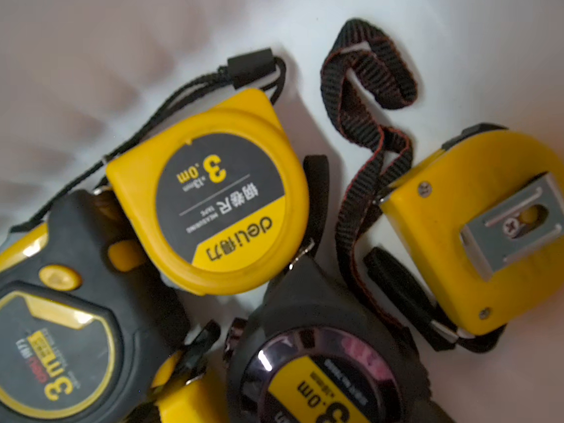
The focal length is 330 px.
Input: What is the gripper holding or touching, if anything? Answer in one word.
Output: Nothing
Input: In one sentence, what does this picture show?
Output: It shows a group of yellow and black tape measures with dark straps on a pale surface.
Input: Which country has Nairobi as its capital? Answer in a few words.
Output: Kenya
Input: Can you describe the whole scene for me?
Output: Several tape measures in yellow and black cases lie close together on a pale, whitish surface. Some have dark wrist straps or cords, and one on the right lies with its metal belt clip facing up. The image is slightly blurry, and some of the items are cut off by the edges.
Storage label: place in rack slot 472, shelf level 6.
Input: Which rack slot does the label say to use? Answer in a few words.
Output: Rack slot 472
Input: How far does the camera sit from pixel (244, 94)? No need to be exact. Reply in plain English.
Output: Roughly 11 cm.
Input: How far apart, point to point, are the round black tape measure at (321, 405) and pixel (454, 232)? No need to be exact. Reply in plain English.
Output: They're about 7 cm apart.
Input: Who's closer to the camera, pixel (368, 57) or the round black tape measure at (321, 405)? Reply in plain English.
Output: The round black tape measure at (321, 405), it seems.
